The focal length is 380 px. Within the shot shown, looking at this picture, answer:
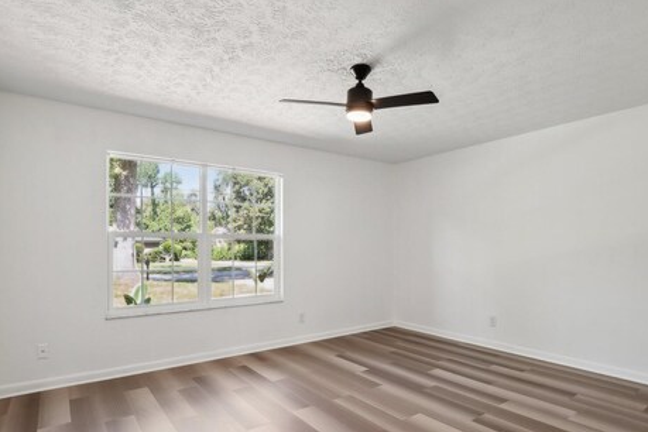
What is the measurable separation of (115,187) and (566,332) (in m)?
5.10

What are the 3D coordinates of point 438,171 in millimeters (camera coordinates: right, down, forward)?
(1698, -642, 5564)

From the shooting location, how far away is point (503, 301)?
4612 millimetres

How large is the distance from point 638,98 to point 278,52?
3289 millimetres

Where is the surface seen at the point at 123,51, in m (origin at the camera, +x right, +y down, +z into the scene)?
(-1.38, -1.12, 2.73)

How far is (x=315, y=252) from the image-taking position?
209 inches

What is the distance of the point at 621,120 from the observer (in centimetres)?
375

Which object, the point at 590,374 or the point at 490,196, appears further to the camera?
the point at 490,196

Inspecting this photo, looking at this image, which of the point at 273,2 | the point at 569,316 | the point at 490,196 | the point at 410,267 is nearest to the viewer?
the point at 273,2

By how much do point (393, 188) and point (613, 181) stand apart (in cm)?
309

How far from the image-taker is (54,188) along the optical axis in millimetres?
3603

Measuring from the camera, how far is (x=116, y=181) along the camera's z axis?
4.02 m

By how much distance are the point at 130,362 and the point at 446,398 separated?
10.2 feet

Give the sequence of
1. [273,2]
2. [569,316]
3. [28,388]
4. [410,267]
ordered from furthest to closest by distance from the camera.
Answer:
[410,267] > [569,316] > [28,388] > [273,2]

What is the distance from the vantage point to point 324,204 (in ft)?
17.9

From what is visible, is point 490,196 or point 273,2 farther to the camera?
point 490,196

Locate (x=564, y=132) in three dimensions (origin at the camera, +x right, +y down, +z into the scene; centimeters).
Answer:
(269, -93, 419)

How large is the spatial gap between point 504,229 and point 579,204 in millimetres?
878

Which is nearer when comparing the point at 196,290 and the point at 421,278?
the point at 196,290

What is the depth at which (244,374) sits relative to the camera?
3.77m

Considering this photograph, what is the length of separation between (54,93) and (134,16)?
1.73m

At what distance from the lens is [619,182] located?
3.74 meters

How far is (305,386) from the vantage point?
345 centimetres
